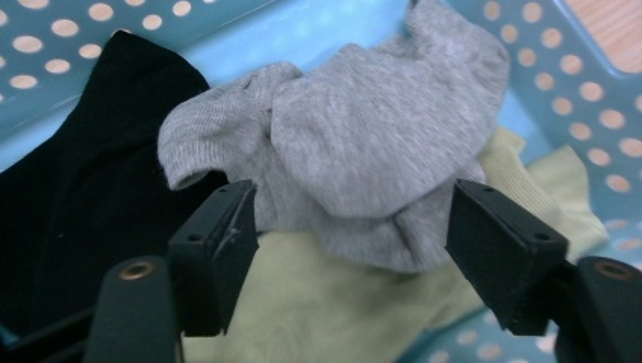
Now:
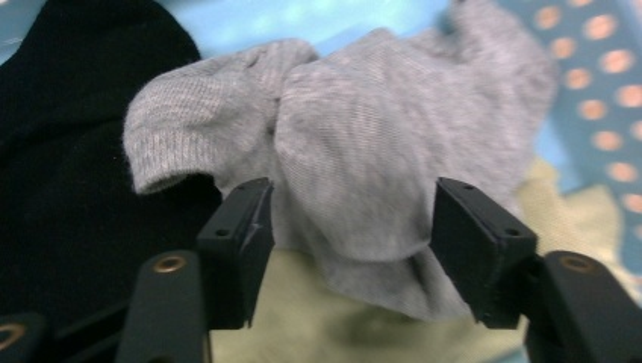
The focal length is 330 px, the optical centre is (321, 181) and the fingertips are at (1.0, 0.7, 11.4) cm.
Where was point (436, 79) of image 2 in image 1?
[397, 76]
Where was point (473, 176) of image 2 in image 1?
[438, 149]
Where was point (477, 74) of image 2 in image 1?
[431, 66]
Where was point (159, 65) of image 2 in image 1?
[178, 98]
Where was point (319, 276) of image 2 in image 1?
[323, 250]
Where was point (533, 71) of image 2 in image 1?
[483, 56]
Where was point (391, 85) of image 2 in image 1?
[361, 88]
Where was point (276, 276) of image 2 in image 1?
[287, 253]
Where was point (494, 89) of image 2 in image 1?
[446, 76]
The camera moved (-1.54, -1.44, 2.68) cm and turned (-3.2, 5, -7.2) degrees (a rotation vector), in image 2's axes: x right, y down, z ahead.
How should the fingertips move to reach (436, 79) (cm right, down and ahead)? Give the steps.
Same point in image 1: (397, 76)
Lens distortion: small
With the camera's turn undone = (397, 76) rotated by (3.2, -5, 7.2) degrees = (382, 66)
Parallax in x = 382 - 436 = -54 px
Pixels from centre = 382 - 321 = 61 px
Depth = (focal length · move right - pixels from centre · move ahead) / parallax = (330 · (-1.54) - 61 · 2.68) / (-54) = (-508.2 - 163.48) / (-54) = -671.68 / (-54) = 12.4 cm
Right of the camera = (x - centre x) · depth / focal length = (436 - 321) · 12.4 / 330 = 4.3 cm
Down from the camera = (y - centre y) · depth / focal length = (79 - 181) · 12.4 / 330 = -3.8 cm
From the fingertips = (right, down, depth) - fingertips = (4.3, -3.8, 12.4) - (1.0, 0.7, 11.4) = (3.3, -4.5, 1.0) cm
Is that point where the fingertips would close? no
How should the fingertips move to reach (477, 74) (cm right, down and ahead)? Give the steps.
Same point in image 1: (431, 66)
Lens distortion: small
With the camera's turn undone = (431, 66) rotated by (3.2, -5, 7.2) degrees = (416, 61)
Parallax in x = 416 - 477 = -61 px
Pixels from centre = 416 - 321 = 95 px
Depth = (focal length · move right - pixels from centre · move ahead) / parallax = (330 · (-1.54) - 95 · 2.68) / (-61) = (-508.2 - 254.6) / (-61) = -762.8 / (-61) = 12.5 cm
Right of the camera = (x - centre x) · depth / focal length = (477 - 321) · 12.5 / 330 = 5.9 cm
Down from the camera = (y - centre y) · depth / focal length = (74 - 181) · 12.5 / 330 = -4.1 cm
From the fingertips = (right, down, depth) - fingertips = (5.9, -4.1, 12.5) - (1.0, 0.7, 11.4) = (4.9, -4.8, 1.1) cm
Is that point where the fingertips would close? no
